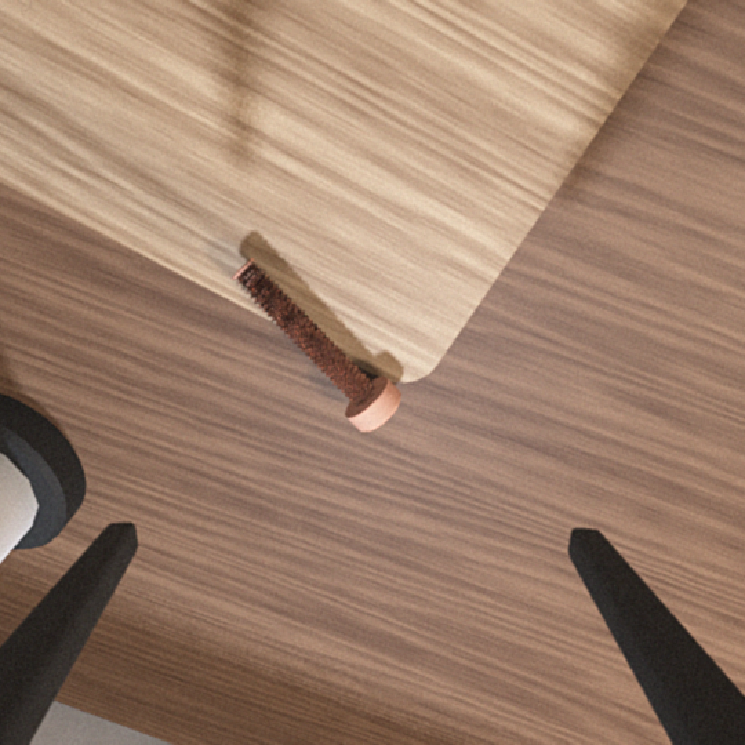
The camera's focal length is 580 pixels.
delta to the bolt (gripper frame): 0.011 metres left, 0.013 metres up, 0.097 metres forward.
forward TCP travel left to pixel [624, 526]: 0.108 metres.
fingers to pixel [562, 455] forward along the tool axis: 0.107 metres.
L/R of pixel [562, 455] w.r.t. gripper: Right.
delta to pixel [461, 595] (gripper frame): 0.057 metres right, 0.126 metres down, 0.127 metres forward.
